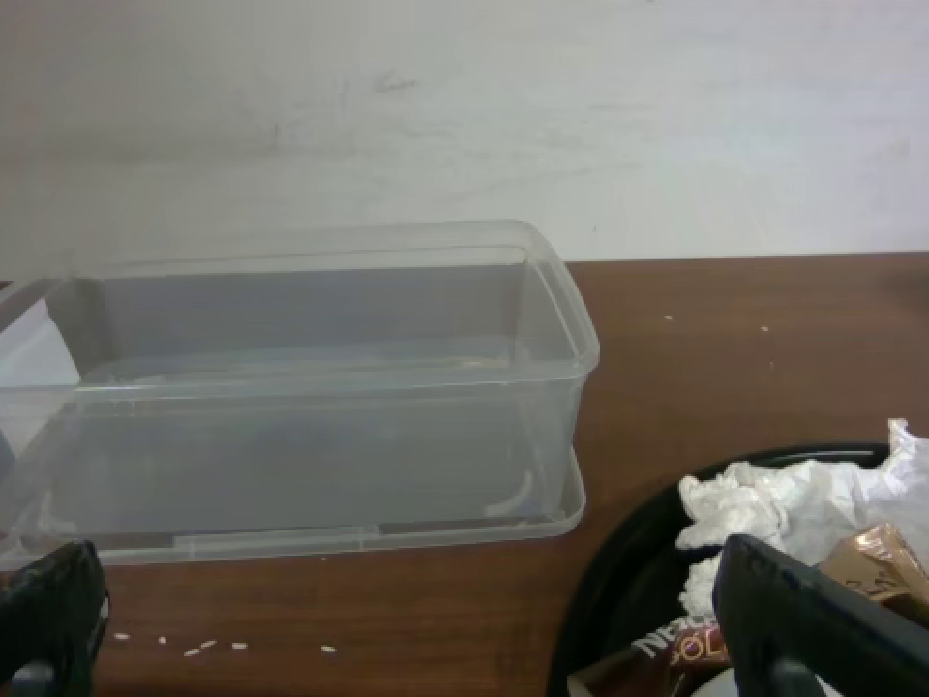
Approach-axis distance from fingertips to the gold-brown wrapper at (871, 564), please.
Looks like 12.2 cm.

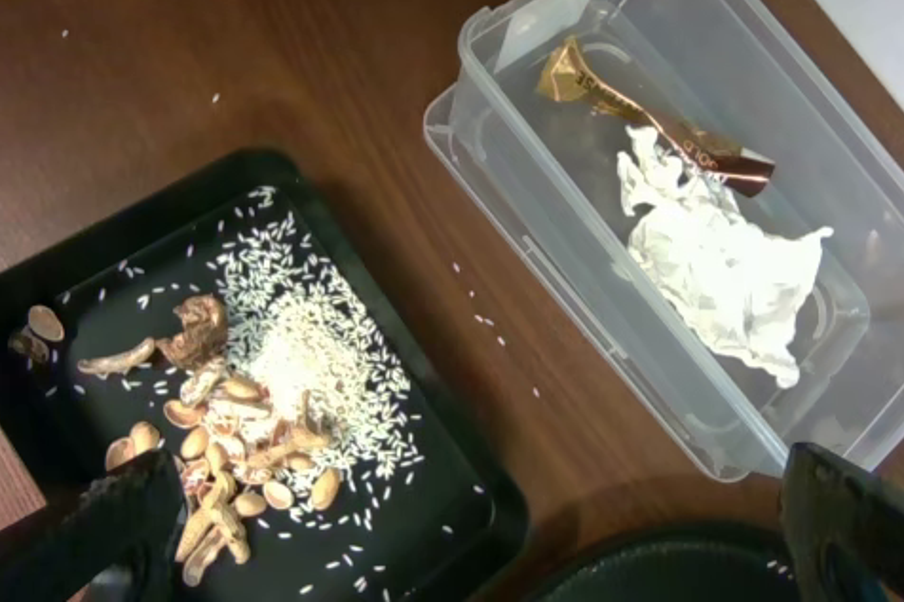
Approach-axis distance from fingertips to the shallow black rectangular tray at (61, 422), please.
Looks like 18.4 cm.

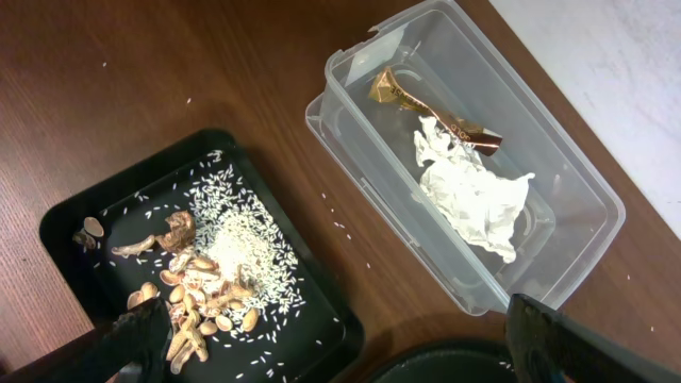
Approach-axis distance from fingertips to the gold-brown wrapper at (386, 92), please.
Looks like 36.5 cm.

